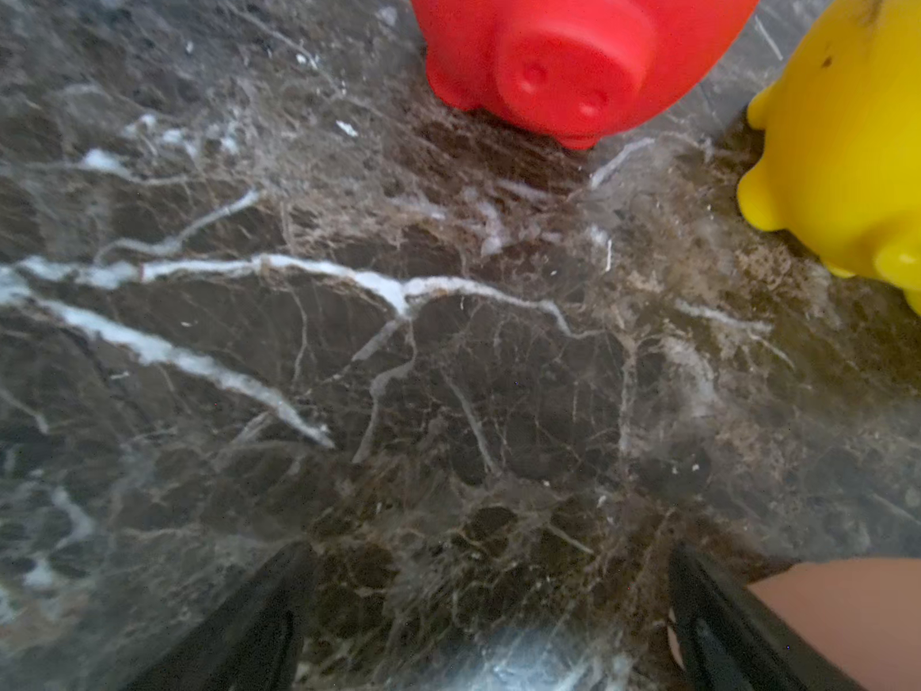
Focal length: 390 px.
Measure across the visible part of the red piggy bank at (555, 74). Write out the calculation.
Physical size: about 9.0 cm
Edges: (427, 74), (704, 74)
Apparent size = 704 - 427 = 277 px
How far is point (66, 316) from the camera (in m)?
0.102
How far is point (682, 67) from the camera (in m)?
0.099
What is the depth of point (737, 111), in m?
0.187
